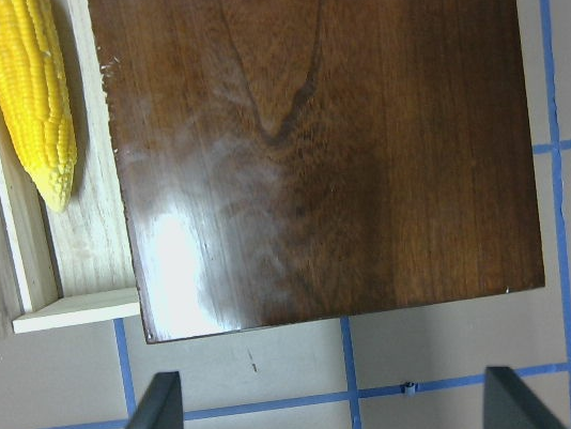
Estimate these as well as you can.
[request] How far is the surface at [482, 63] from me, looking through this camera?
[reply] 0.299 m
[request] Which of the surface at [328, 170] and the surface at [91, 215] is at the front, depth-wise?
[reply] the surface at [328, 170]
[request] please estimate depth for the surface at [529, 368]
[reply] 0.544 m
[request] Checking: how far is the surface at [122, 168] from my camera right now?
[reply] 0.304 m
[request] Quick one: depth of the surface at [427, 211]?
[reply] 0.308 m
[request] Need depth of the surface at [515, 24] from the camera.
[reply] 0.297 m
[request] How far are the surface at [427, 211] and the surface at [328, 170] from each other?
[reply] 0.066 m
